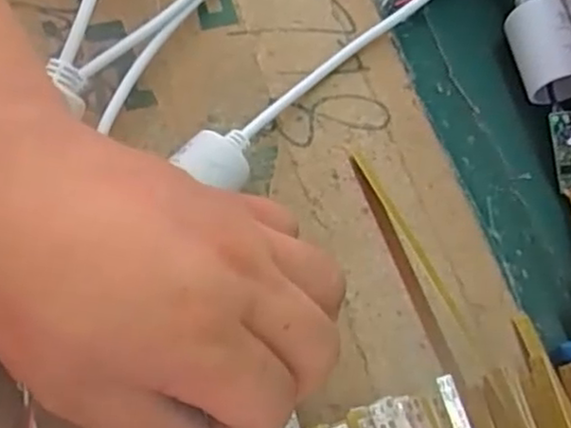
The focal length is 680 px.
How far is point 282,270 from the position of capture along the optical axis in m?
0.21

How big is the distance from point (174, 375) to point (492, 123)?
198 mm

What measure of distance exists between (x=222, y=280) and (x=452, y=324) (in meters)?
0.12

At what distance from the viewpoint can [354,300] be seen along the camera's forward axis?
27.2cm

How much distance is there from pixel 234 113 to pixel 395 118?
0.07 m

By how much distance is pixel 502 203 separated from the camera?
29.8 centimetres

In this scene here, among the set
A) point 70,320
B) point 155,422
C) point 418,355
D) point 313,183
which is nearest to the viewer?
point 70,320

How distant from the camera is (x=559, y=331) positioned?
274mm

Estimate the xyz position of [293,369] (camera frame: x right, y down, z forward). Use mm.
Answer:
(2, 48, 210)

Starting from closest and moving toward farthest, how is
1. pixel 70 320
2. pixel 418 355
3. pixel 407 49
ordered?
pixel 70 320 → pixel 418 355 → pixel 407 49

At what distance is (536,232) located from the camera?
292 mm

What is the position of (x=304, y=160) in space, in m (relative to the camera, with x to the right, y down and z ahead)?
(0.008, -0.023, 0.297)

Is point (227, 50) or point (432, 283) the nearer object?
point (432, 283)

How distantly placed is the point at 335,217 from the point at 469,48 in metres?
0.12

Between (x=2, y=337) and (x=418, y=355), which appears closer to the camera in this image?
(x=2, y=337)

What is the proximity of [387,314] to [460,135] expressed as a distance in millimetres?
94

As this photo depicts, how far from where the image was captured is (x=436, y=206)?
29.1 centimetres

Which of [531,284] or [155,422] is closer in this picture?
[155,422]

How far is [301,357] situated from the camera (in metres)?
0.21

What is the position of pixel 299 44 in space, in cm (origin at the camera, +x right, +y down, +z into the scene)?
(0.7, -8.1, 32.3)

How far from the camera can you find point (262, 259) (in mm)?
203

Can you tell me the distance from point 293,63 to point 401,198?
0.08m

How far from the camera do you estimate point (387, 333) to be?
0.27m
